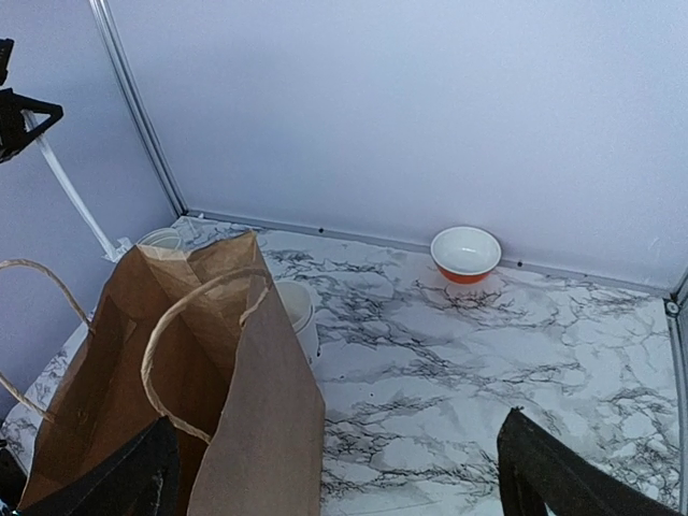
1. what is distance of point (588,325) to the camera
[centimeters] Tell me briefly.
Depth: 48.8cm.
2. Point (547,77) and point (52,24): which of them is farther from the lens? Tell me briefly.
Point (52,24) is further.
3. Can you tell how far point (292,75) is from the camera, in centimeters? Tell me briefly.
Point (292,75) sits about 58.0cm away.
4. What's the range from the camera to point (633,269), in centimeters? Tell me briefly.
Its depth is about 51.7cm.
